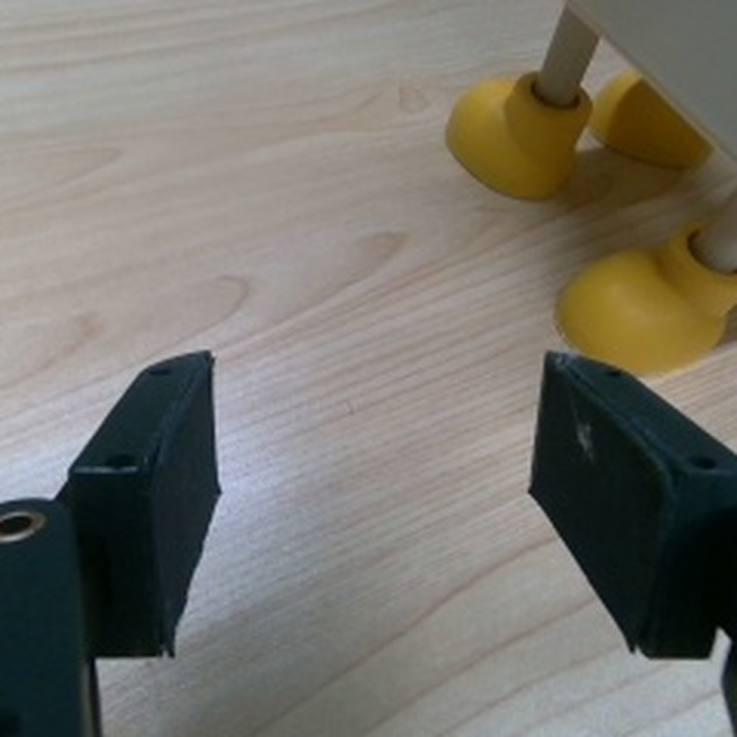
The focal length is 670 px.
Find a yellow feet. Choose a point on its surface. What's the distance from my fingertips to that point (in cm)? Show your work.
Where the fingertips would meet: at (368, 414), depth ≈ 11.4 cm
Yellow feet: at (511, 136), depth ≈ 20.5 cm
Ahead = object depth − fingertip depth = 20.5 − 11.4 = 9.1 cm
Right of the fingertips ≈ 5.2 cm
Down from the fingertips ≈ -8.0 cm
Total distance = √(ahead² + right² + down²) = √(9.1² + 5.2² + (-8.0)²) = 13.2 cm
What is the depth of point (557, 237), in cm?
20.7
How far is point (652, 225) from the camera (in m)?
0.215
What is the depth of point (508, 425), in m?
0.169
